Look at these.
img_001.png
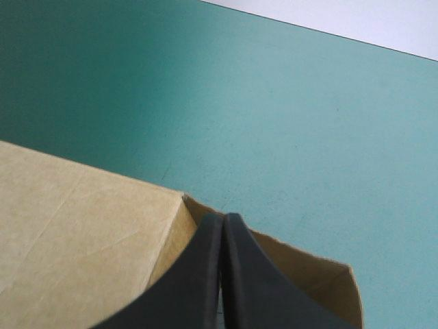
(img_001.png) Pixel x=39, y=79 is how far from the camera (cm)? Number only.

44.8

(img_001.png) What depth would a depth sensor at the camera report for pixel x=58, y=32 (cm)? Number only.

48.4

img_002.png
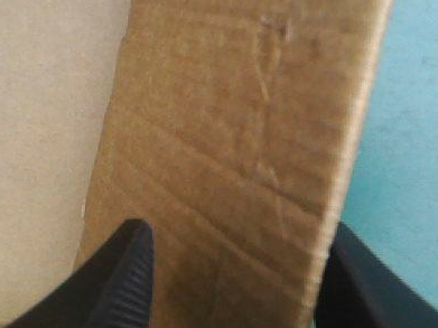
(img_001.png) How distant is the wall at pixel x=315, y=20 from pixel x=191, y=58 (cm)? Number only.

20.8

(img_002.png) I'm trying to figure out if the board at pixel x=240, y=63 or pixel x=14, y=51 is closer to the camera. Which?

board at pixel x=240, y=63

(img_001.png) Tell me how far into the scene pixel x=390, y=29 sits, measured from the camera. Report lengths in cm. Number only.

52.6

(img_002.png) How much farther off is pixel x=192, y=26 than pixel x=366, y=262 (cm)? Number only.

3.7

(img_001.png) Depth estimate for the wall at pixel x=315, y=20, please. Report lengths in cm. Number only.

53.3

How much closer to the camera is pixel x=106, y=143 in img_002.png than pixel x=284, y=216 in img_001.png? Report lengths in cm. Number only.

20.6

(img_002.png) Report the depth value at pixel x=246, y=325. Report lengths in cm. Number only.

11.5

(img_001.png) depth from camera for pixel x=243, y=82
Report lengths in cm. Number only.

47.5

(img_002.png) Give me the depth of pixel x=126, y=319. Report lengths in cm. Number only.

10.1

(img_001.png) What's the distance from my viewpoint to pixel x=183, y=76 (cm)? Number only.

47.0

